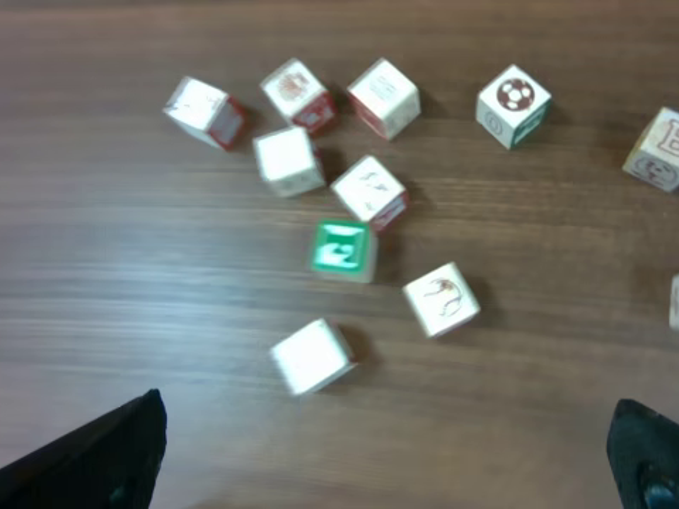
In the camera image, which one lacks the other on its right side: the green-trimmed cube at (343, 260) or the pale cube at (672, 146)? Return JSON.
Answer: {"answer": "the pale cube"}
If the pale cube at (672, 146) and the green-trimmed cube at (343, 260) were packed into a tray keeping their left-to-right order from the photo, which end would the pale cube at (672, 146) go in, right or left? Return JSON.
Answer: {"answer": "right"}
